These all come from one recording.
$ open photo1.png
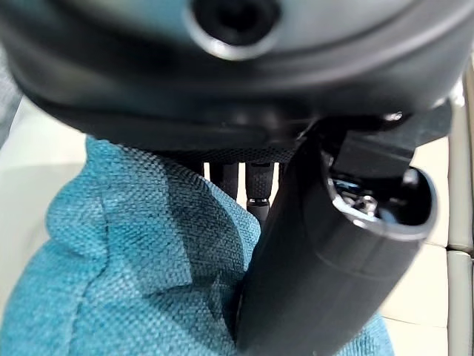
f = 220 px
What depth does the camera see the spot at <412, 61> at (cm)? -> about 4.8 centimeters
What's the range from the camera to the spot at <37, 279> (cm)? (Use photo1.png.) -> about 6.6 centimeters
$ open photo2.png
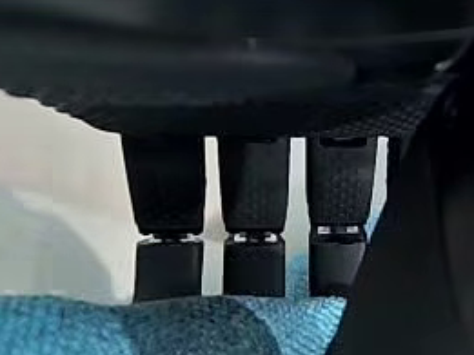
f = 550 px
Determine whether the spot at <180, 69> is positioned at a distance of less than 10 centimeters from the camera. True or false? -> true
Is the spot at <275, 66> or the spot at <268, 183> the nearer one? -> the spot at <275, 66>
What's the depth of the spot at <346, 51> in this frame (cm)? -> about 5.8 centimeters
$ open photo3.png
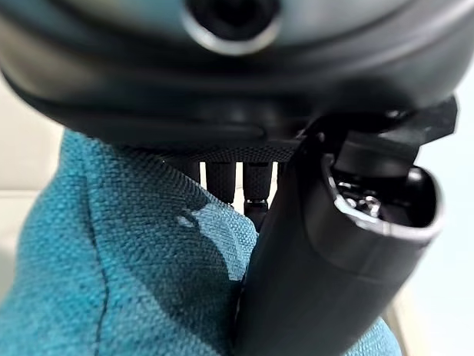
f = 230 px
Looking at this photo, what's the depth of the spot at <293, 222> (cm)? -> about 5.9 centimeters
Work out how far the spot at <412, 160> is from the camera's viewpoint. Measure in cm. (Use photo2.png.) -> about 6.6 centimeters
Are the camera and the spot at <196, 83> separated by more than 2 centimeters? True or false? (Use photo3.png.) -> true
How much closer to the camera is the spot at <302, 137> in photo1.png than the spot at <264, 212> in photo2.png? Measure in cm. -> 8.6 centimeters
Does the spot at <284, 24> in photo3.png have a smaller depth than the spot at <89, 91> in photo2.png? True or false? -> true
